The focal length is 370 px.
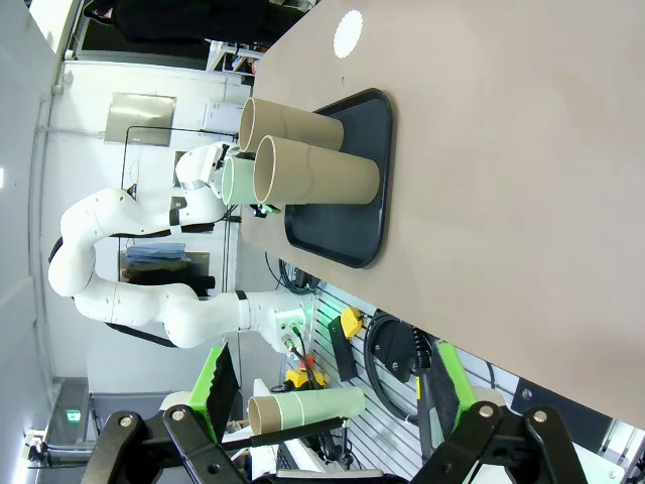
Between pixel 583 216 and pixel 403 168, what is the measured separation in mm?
248

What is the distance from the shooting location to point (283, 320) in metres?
0.983

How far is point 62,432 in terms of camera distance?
2.933 meters

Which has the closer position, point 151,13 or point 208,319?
point 208,319

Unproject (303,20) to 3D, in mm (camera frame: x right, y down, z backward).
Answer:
(-46, -552, -747)

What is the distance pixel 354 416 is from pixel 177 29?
2406 mm

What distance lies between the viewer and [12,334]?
8.002ft

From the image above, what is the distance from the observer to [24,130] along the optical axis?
248.6 cm

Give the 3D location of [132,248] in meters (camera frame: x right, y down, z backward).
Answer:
(-2.137, -0.042, -3.707)

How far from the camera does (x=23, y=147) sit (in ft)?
8.347

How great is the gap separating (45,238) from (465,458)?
4549 millimetres

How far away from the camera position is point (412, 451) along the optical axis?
622 millimetres

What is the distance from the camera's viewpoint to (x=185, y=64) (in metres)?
3.715

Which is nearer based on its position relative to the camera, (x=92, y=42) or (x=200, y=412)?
(x=200, y=412)

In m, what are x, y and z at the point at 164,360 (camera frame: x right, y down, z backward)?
(-1.991, 1.360, -4.152)

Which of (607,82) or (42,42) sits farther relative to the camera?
(42,42)

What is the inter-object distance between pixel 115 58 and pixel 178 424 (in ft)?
14.977

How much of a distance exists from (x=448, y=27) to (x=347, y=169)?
22.8cm

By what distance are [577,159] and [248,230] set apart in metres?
0.919

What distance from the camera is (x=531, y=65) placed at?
0.904ft

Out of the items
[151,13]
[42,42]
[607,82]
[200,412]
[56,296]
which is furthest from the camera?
[56,296]

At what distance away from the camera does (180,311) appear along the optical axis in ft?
2.876

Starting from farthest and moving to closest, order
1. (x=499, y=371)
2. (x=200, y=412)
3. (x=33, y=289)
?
1. (x=33, y=289)
2. (x=499, y=371)
3. (x=200, y=412)
